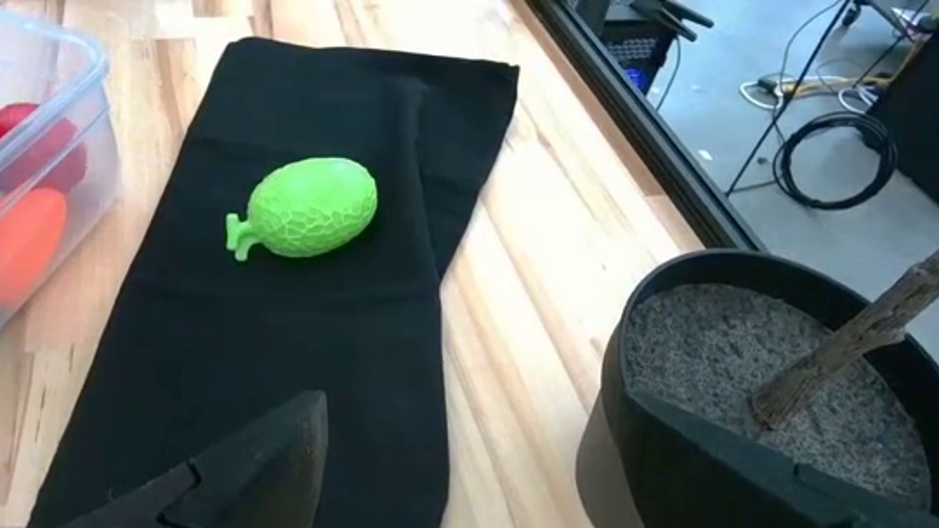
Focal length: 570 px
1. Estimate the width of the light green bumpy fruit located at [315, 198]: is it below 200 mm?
Yes
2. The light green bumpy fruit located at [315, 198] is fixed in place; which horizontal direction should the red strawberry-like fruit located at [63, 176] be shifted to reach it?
Right
